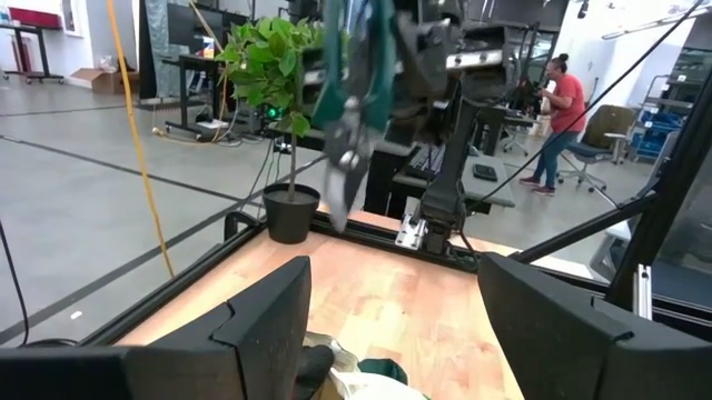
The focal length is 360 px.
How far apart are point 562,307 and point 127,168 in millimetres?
3966

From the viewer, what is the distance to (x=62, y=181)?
9.586 ft

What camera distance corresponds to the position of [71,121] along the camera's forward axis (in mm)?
4486

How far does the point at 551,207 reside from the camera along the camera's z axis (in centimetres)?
388.8

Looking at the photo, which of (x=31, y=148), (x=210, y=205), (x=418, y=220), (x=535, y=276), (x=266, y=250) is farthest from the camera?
(x=31, y=148)

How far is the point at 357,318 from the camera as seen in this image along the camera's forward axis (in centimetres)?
57.1

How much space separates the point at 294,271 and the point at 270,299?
1.7 cm

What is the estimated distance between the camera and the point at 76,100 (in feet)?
17.016

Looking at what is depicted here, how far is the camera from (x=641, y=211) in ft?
2.111

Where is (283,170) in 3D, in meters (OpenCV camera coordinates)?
(-0.823, -0.362, 3.929)

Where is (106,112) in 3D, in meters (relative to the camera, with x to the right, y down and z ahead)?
(-3.633, -1.311, 5.130)

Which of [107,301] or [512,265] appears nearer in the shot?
[512,265]

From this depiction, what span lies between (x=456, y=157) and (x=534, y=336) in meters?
0.638

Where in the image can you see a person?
(557, 106)

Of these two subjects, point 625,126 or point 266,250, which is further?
point 625,126

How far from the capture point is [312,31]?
1.891 ft

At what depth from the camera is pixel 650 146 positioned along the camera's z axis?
474.4cm

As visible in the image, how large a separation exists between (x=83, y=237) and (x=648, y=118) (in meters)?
6.115
